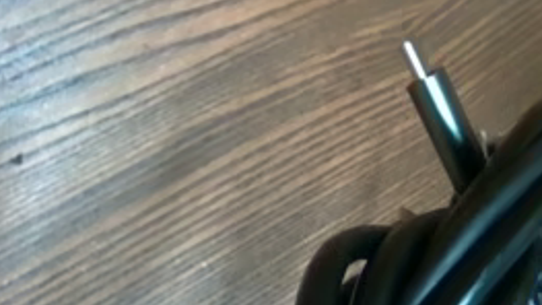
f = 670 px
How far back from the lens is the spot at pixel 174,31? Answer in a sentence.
Judging by eye, the spot at pixel 174,31 is 0.250 m from the camera.
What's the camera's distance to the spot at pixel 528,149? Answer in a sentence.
Judging by eye, the spot at pixel 528,149 is 0.099 m from the camera.
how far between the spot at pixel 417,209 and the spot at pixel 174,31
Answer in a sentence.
Measured point to point, the spot at pixel 417,209 and the spot at pixel 174,31 are 0.128 m apart.
